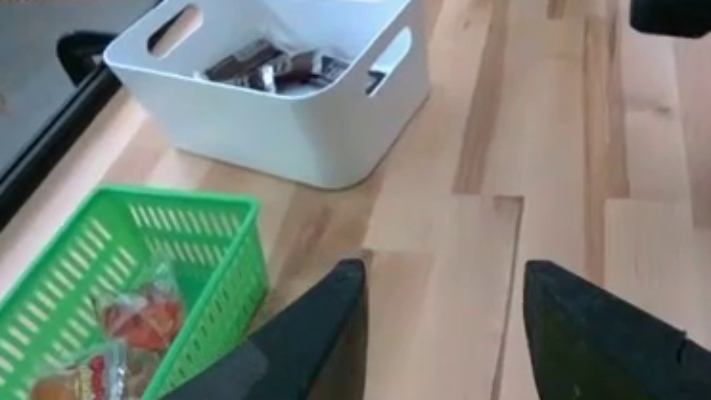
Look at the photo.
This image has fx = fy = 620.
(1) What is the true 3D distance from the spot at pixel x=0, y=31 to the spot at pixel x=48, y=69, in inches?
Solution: Straight line: 25.3 in.
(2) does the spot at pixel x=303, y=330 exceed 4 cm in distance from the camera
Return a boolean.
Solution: True
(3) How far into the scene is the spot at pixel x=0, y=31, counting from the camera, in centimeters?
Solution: I'd say 297.2 cm.
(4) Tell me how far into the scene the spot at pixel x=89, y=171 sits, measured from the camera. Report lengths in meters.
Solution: The camera is 0.476 m from the spot at pixel x=89, y=171.
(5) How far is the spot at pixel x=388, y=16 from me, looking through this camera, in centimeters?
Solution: The camera is 42.2 cm from the spot at pixel x=388, y=16.
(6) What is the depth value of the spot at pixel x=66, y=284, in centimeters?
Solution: 34.2 cm from the camera.
